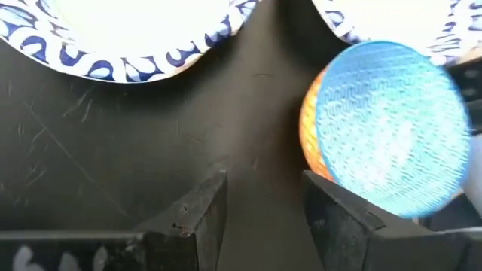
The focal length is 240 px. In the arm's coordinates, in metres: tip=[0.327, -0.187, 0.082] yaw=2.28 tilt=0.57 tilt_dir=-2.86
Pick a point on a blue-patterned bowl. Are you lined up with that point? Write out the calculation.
Blue-patterned bowl: pixel (35, 31)
Going straight down, the gripper lands at: (228, 179)
Gap right in the picture ≈ -0.120 m
Gap up in the picture ≈ 0.084 m
Picture right, in the arm's axes = (cos(yaw), sin(yaw)) = (cos(2.28), sin(2.28)) = (-0.651, 0.759)
Picture up, in the arm's axes = (-sin(yaw), cos(yaw)) = (-0.759, -0.651)
Move = gap right * picture right + gap up * picture up = -0.120 * (-0.651, 0.759) + 0.084 * (-0.759, -0.651) = (0.014, -0.146) m
Target = tip + move = (0.327, -0.187) + (0.014, -0.146) = (0.341, -0.333) m
Length of the move = sqrt(0.014^2 + (-0.146)^2) = 0.147 m
Lined up (within 0.02 m)? 0.147 >= 0.02, so no
